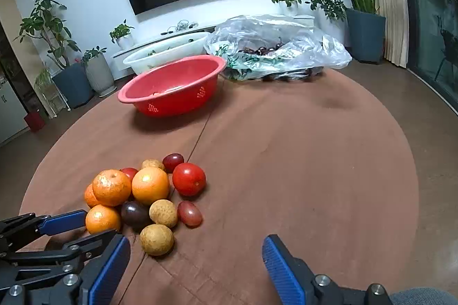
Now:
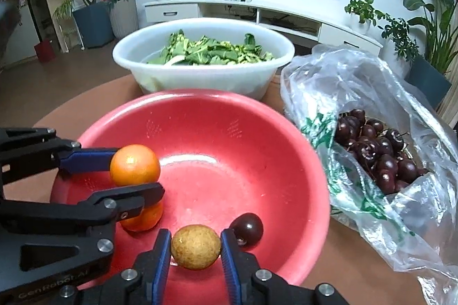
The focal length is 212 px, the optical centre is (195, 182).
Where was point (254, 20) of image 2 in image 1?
hidden
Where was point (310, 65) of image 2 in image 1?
[215, 35]
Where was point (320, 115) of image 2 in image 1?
[221, 47]
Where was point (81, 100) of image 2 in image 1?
[105, 102]
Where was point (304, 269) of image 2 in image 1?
[217, 72]
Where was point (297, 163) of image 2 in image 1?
[214, 62]
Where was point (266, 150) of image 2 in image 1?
[204, 69]
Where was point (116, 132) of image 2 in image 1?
[138, 84]
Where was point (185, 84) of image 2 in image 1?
[163, 62]
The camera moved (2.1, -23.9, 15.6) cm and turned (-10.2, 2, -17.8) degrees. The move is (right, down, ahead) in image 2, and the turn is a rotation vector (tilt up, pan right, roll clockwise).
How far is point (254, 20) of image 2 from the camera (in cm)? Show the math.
Same point in image 1: hidden, so can't triangulate
Depth by eye: about 133.9 cm
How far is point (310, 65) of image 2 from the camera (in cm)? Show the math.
Same point in image 1: (215, 35)
Lens distortion: too large to triangulate
Depth by eye: about 17.1 cm
